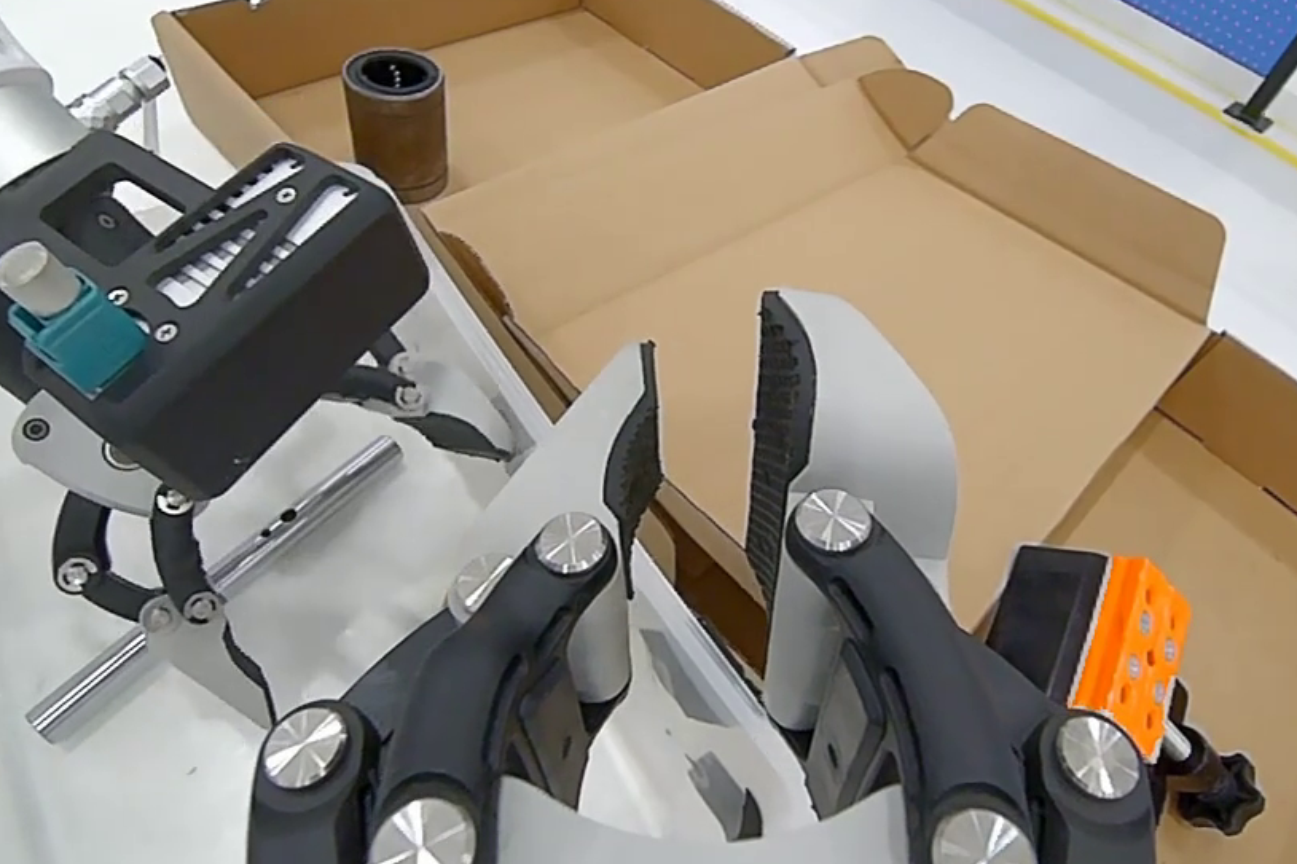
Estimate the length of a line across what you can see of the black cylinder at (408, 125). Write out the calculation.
Real size: about 4.9 cm
Opposite edges: (349, 130), (446, 123)
Size in the image = sqrt((446 - 349)^2 + (130 - 123)^2) = 97 px
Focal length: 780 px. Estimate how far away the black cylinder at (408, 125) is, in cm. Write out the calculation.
Distance from the camera = focal length * real size / size in the image = 780 * 4.9 / 97 = 39.4 cm
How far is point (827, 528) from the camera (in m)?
0.09
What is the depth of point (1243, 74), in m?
2.23
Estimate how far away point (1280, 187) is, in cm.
200.0
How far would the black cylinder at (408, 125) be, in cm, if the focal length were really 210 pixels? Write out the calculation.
Distance from the camera = focal length * real size / size in the image = 210 * 4.9 / 97 = 10.6 cm
